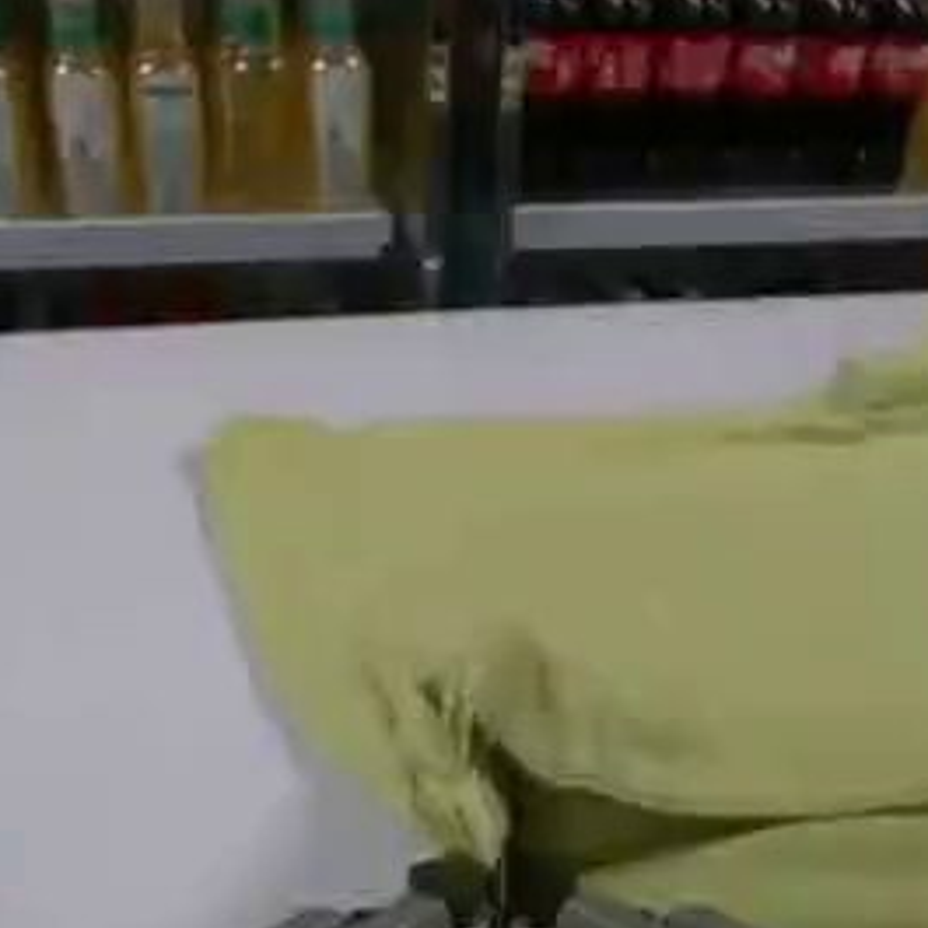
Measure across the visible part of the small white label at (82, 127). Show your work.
Physical size: about 11.3 cm
Opposite edges: (77, 70), (90, 213)
Apparent size = sqrt((90 - 77)^2 + (213 - 70)^2) = 144 px
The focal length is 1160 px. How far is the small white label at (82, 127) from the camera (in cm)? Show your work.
Distance from the camera = focal length * physical size / apparent size = 1160 * 11.3 / 144 = 91.0 cm
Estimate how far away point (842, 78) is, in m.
1.093
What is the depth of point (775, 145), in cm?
112.3
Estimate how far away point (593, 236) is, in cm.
108.5
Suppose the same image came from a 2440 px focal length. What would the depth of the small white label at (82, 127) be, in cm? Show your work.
Distance from the camera = focal length * physical size / apparent size = 2440 * 11.3 / 144 = 191.5 cm
